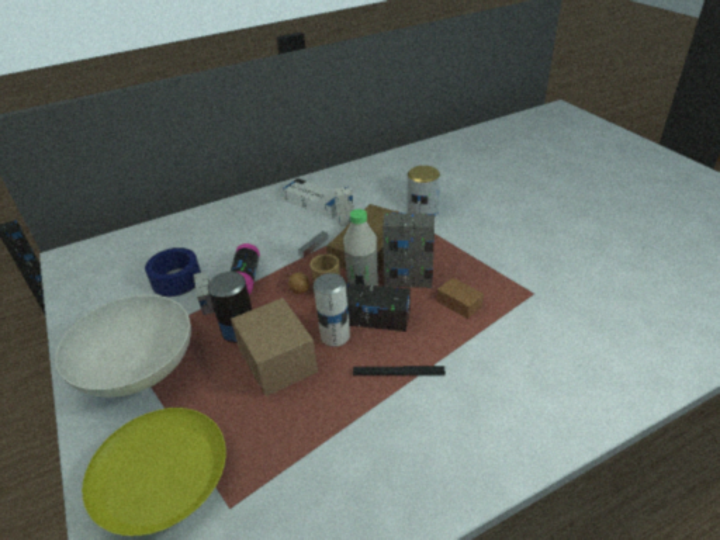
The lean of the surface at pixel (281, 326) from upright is 90 degrees.
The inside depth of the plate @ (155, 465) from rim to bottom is 2.0 centimetres.
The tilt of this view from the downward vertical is 51 degrees.
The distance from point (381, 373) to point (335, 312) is 12.8 centimetres.
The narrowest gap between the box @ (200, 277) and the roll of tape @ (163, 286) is 2.1 centimetres.
